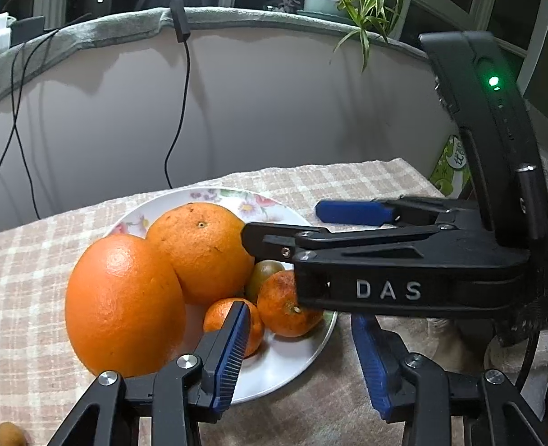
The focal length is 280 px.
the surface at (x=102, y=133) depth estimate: 34.8 centimeters
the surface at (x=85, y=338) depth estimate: 8.7 centimeters
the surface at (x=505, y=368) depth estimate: 9.0 centimeters
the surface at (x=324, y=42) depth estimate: 38.0 centimeters
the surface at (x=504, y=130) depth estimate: 6.4 centimeters
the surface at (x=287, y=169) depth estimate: 35.0 centimeters
